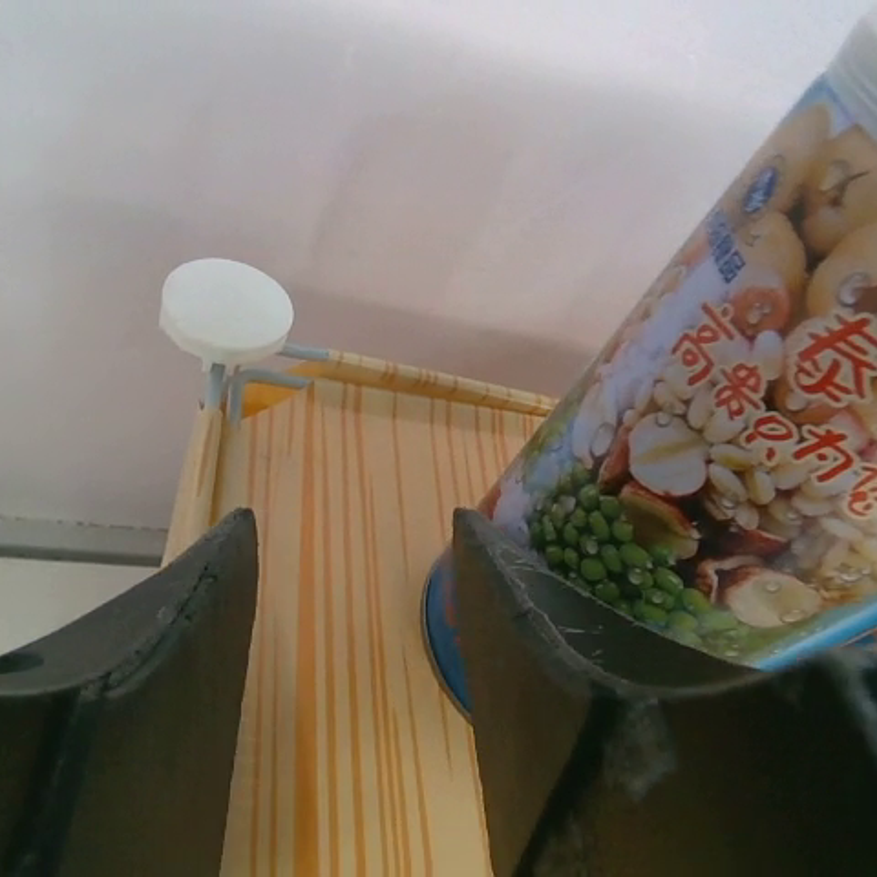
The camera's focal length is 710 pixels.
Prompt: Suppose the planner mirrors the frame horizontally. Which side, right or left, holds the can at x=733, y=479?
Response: left

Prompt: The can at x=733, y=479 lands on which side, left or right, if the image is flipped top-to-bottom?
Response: right

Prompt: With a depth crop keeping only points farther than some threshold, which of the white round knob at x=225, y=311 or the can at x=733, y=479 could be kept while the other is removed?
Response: the white round knob

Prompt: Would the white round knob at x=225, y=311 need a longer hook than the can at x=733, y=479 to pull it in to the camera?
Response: yes

